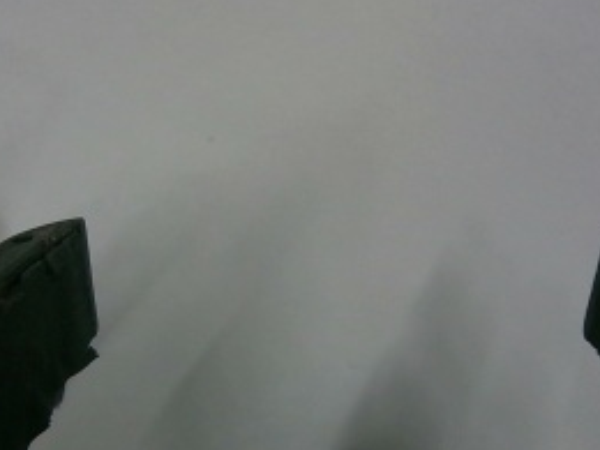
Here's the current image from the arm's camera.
From where the camera is, is the surface at [56, 33] the more distant one compared to the surface at [328, 317]?
[A] Yes
[B] No
Answer:
A
From the camera's point of view, which is nearer: the surface at [151, 123] or the surface at [430, 393]?
[A] the surface at [430, 393]
[B] the surface at [151, 123]
Answer:
A
What's the distance to the surface at [326, 171] from the camera position?
[A] 43 mm
[B] 163 mm
[C] 83 mm
Answer:
B
Estimate the real-world distance between the surface at [151, 123] and the surface at [328, 317].
[A] 129 mm
[B] 85 mm
Answer:
B
How far does the camera sit from the surface at [531, 174]?
[A] 176 mm
[B] 91 mm
Answer:
A
